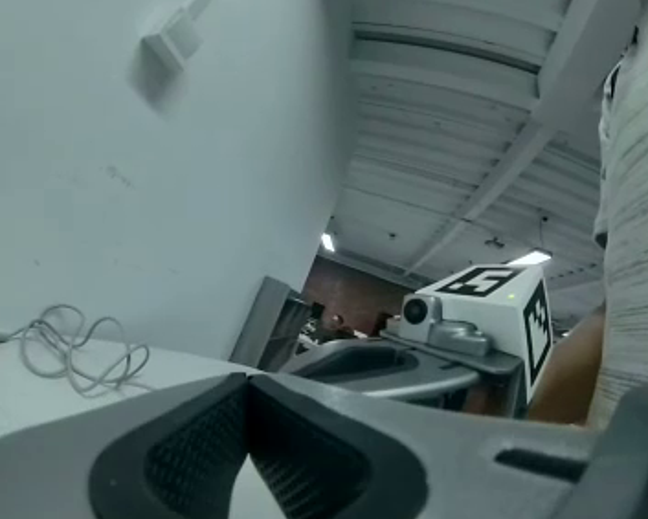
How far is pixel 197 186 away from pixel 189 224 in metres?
0.099

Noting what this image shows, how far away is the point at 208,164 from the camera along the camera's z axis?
24.18 inches

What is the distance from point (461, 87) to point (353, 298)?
12.495 ft

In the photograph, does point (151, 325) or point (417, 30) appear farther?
point (417, 30)

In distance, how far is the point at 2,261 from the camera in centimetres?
21.6

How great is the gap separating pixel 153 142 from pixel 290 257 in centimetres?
122.6

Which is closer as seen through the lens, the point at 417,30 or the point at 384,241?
the point at 417,30

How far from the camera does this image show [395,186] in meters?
3.188

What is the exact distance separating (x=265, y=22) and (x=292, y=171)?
63.4 cm

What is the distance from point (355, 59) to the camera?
146.1 cm

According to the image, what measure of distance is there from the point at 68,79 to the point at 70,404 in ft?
1.462

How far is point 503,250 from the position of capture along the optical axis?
141.05 inches

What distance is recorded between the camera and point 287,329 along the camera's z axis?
62.88 inches

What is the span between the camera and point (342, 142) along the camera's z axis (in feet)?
6.376

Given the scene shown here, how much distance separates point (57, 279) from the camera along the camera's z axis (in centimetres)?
31.5

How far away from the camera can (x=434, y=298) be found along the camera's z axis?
19.3 centimetres

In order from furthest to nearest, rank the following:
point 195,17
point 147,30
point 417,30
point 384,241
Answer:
1. point 384,241
2. point 417,30
3. point 195,17
4. point 147,30

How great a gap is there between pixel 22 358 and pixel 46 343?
6.6cm

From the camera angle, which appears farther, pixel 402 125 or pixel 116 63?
pixel 402 125

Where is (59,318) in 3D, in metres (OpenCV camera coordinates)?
(-0.441, 0.112, 0.331)

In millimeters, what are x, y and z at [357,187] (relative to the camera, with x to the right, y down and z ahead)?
(435, -898, 3513)

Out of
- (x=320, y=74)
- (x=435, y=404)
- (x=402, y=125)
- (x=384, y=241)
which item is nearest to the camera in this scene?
(x=435, y=404)

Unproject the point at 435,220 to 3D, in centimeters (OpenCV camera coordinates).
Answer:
(145.2, -47.9, 360.2)
